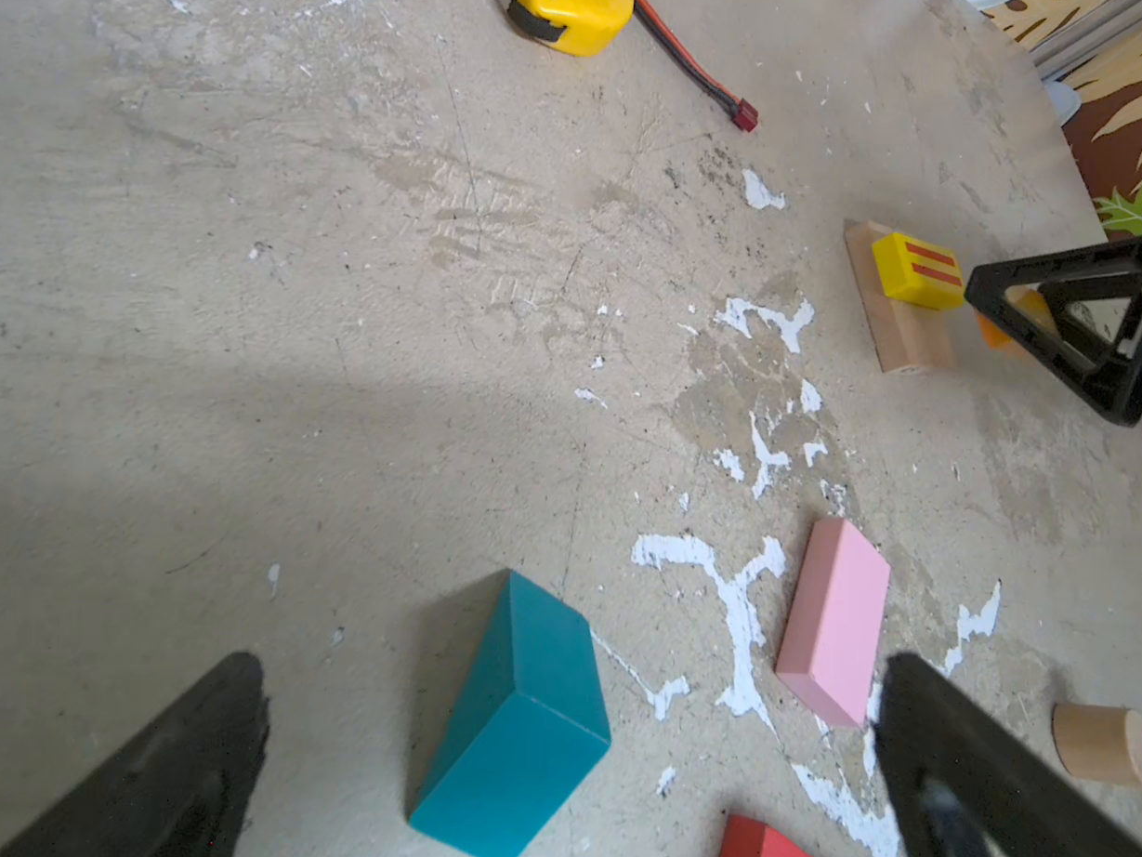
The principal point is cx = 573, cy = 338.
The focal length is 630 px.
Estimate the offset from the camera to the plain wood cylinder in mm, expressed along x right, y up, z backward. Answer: (238, -169, -279)
